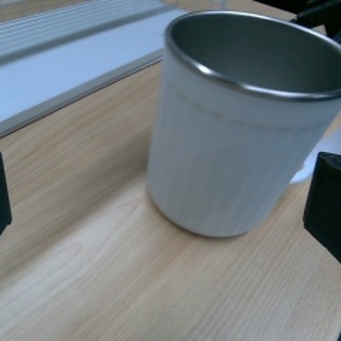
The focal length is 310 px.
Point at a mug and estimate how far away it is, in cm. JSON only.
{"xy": [232, 158], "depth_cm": 14.0}
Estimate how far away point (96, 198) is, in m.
0.203
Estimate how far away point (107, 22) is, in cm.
38.0
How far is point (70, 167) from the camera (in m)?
0.221
